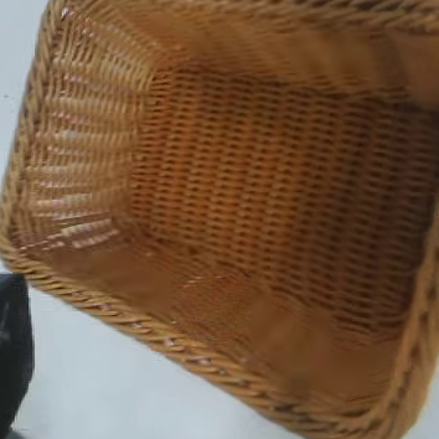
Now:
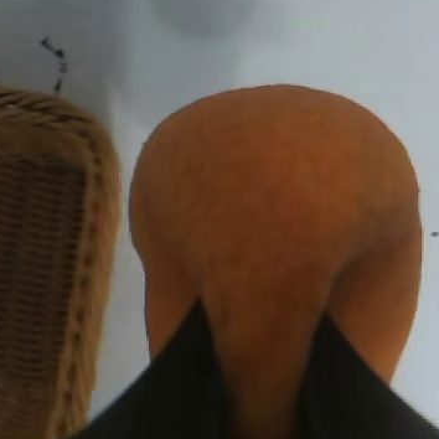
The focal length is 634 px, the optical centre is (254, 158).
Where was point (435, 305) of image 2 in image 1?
out of view
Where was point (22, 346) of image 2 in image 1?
[355, 288]
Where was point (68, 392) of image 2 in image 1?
[428, 312]
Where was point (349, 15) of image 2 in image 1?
out of view
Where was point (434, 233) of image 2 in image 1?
out of view
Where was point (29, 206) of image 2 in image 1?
[372, 146]
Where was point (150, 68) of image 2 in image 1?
out of view
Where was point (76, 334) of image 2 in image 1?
out of view
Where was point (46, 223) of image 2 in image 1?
[389, 165]
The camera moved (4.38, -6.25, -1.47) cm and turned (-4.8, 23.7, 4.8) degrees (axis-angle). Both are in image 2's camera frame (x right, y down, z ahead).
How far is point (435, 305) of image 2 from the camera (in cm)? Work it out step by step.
Same point in image 1: out of view, so can't triangulate
Depth ≈ 33.2 cm
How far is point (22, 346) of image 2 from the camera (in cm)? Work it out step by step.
Same point in image 1: (355, 288)
Lens distortion: small
Corrected for the turn = (355, 288) rotated by (4.8, -23.7, -4.8) degrees = (97, 237)
Disparity in y = 237 - 346 = -109 px
Pixels from centre = 237 - 158 = 79 px
Depth = (focal length · move down - pixels from centre · move ahead) / disparity = (634 · (-6.25) - 79 · (-1.47)) / (-109) = (-3962.5 - (-116.13)) / (-109) = -3846.37 / (-109) = 35.3 cm
